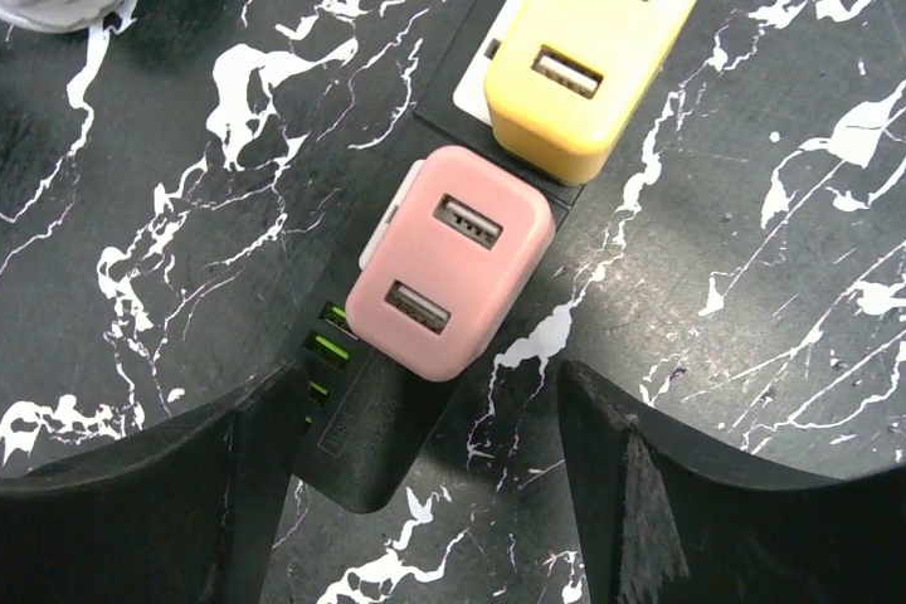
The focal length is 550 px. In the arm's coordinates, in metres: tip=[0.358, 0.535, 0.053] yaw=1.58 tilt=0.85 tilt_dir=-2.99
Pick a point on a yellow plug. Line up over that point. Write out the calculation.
Yellow plug: at (584, 49)
Where the gripper would land: (428, 372)
Error right in the picture: about 0.037 m
Error up in the picture: about 0.064 m
Picture right, in the arm's axes = (cos(yaw), sin(yaw)) = (cos(1.58), sin(1.58)) = (-0.009, 1.000)
Picture up, in the arm's axes = (-sin(yaw), cos(yaw)) = (-1.000, -0.009)
Move = error right * picture right + error up * picture up = 0.037 * (-0.009, 1.000) + 0.064 * (-1.000, -0.009) = (-0.064, 0.036) m
Target = tip + move = (0.358, 0.535) + (-0.064, 0.036) = (0.294, 0.571) m
Length of the move = sqrt((-0.064)^2 + 0.036^2) = 0.073 m
Lined up to begin with (within 0.02 m)? 0.073 >= 0.02, so no
